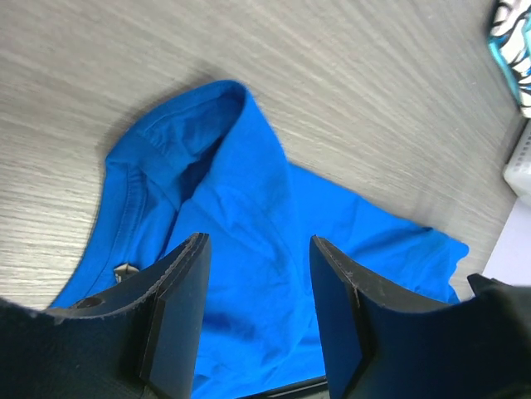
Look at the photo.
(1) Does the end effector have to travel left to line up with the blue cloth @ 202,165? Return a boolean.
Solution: True
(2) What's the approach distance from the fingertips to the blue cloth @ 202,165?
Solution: 7 centimeters.
